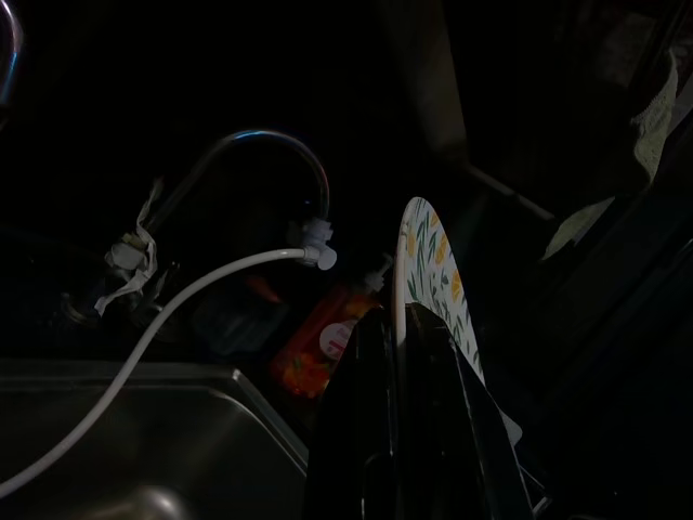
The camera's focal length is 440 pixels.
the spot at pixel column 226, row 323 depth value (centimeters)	62.1
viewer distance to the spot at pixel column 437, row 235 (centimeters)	18.6
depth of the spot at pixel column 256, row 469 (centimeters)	58.6
